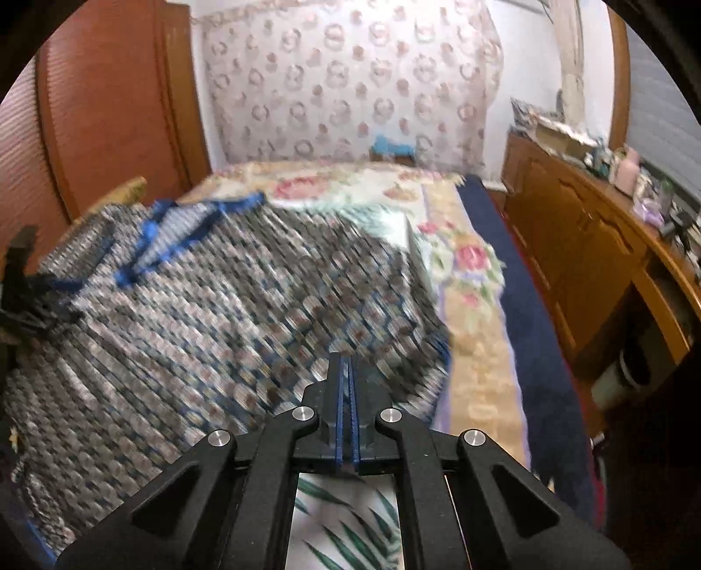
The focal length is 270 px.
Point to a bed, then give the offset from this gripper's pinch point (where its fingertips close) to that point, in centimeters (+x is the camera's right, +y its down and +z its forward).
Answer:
(478, 373), offset (25.3, 11.8, 32.4)

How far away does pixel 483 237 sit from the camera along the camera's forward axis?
0.815 metres

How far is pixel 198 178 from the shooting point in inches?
51.66

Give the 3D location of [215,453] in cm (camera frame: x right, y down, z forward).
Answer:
(-3.2, 4.0, 5.3)

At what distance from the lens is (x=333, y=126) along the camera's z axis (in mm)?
1779

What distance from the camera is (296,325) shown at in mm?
211

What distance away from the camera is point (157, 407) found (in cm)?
15.6

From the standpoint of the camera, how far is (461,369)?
1.518ft

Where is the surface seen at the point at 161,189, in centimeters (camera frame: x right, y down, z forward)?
(-93.5, -52.2, 107.4)

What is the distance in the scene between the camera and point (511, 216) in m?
1.641

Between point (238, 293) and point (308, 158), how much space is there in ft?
6.682

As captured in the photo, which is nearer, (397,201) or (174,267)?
(174,267)

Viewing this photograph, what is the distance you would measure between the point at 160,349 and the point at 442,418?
0.418 metres

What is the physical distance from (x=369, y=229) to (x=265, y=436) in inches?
11.41

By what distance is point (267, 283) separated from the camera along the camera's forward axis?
0.247 meters

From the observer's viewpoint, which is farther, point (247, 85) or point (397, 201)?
point (247, 85)

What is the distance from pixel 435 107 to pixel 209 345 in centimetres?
209.2

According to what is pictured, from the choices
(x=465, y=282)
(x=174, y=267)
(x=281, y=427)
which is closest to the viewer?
(x=281, y=427)
